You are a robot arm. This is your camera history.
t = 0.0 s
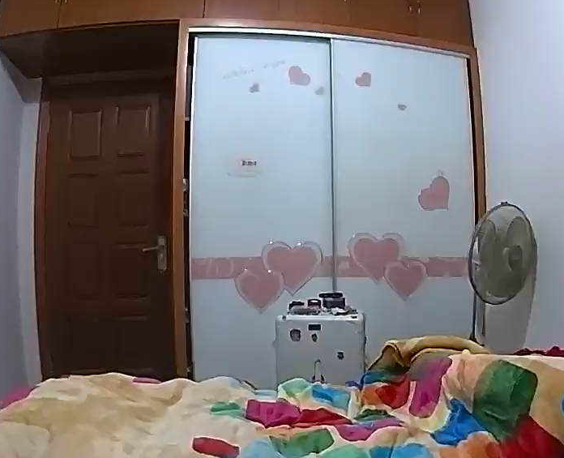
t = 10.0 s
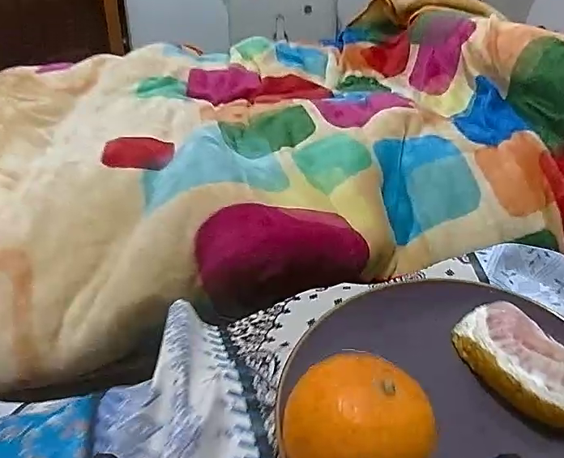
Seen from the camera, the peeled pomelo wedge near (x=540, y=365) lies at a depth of 0.2 metres.
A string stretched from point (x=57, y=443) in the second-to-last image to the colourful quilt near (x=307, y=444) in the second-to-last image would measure 0.5 metres.
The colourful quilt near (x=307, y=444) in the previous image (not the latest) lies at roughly 0.8 metres from the camera.
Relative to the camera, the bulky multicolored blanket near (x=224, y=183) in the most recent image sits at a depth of 0.4 metres.
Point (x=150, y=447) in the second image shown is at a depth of 0.2 metres.
